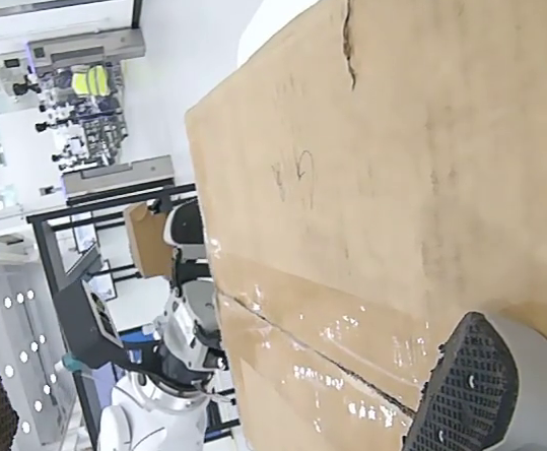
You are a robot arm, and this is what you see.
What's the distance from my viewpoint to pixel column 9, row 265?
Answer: The depth is 6.275 m.
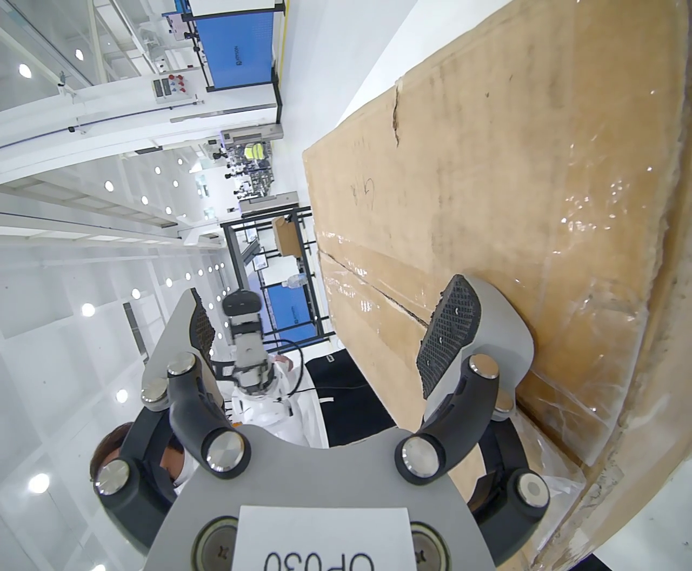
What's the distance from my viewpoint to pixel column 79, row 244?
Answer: The depth is 4.190 m.
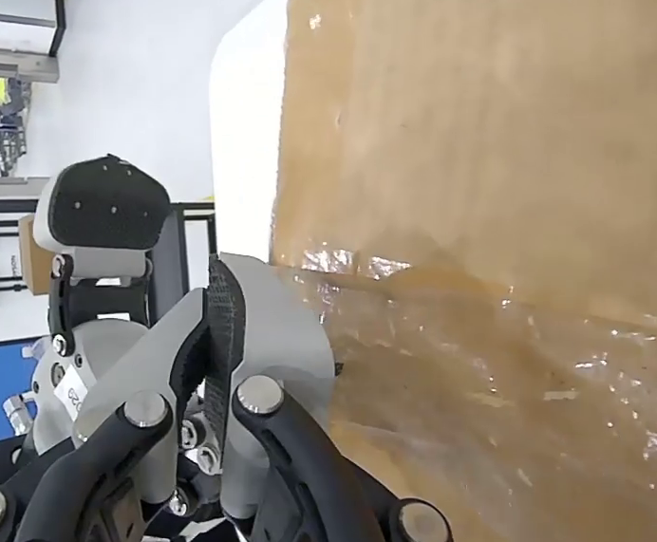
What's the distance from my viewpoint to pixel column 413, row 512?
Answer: The depth is 0.071 m.
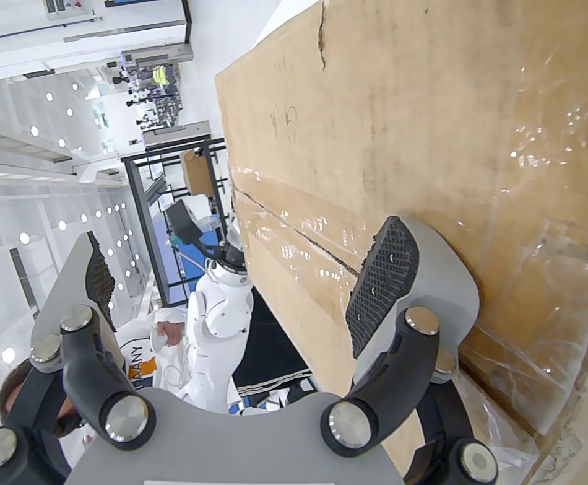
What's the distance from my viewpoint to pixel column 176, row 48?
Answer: The depth is 4.004 m.
